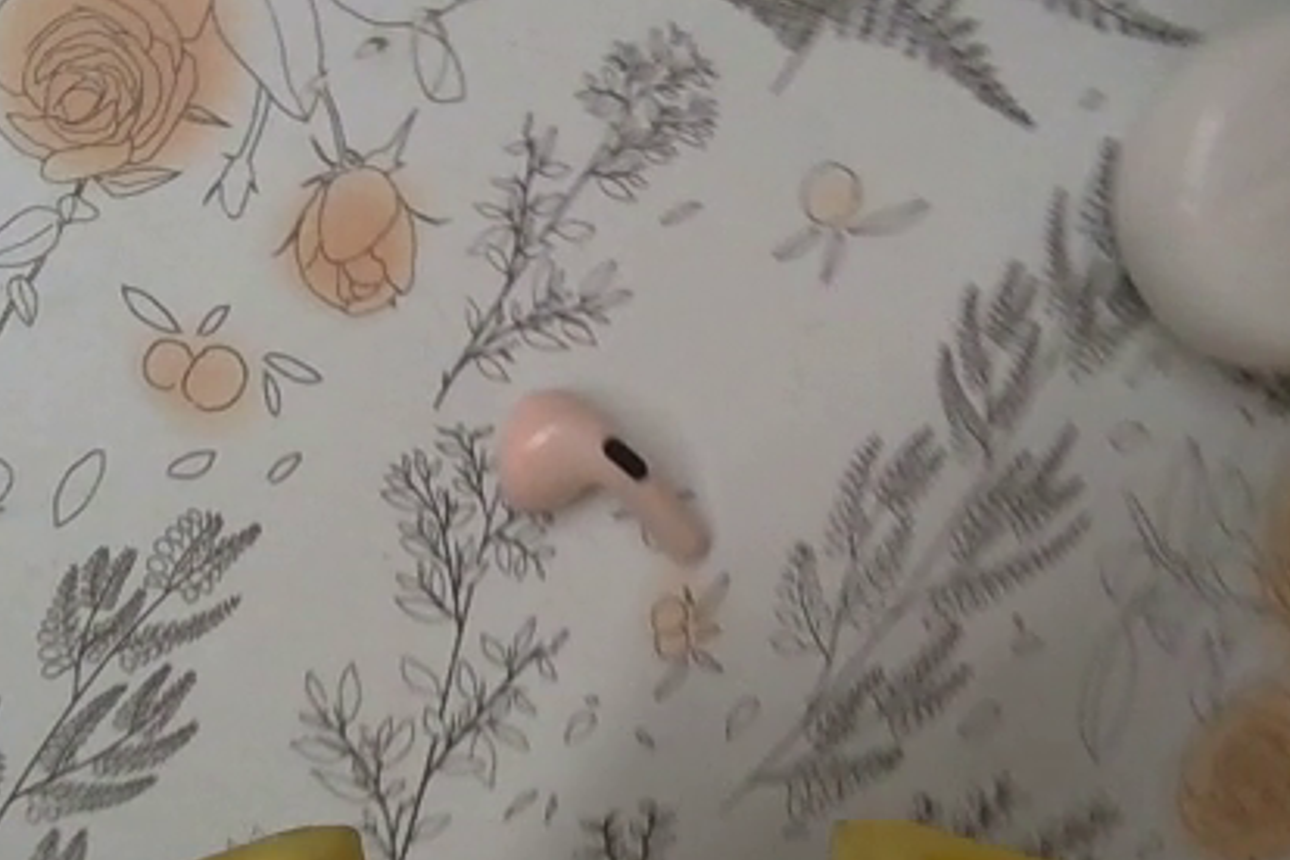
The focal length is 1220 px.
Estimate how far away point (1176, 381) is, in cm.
18.0
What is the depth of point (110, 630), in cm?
16.4
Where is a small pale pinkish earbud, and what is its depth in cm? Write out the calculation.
Pixel: (559, 450)
Opposite edges: (504, 438), (681, 496)
Span in the image = sqrt((681 - 504)**2 + (496 - 438)**2) = 186 px
Real span ~ 2.6 cm
Distance from the camera = focal length * real span / span in the image = 1220 * 2.6 / 186 = 17.1 cm
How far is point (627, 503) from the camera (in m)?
0.169
